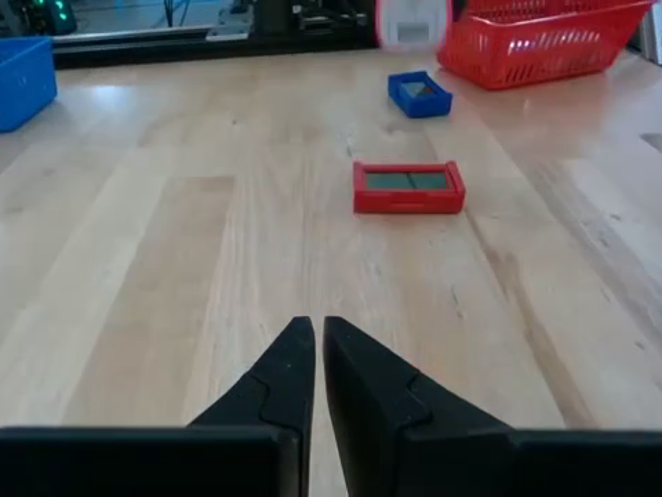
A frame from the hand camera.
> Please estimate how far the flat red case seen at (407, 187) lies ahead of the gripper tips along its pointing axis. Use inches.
About 6.3 inches
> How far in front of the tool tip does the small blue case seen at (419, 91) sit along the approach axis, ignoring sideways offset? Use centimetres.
About 30.2 centimetres
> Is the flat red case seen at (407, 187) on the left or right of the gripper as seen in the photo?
Right
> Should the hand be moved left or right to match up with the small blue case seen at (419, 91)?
Right
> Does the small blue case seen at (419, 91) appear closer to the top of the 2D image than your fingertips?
Yes
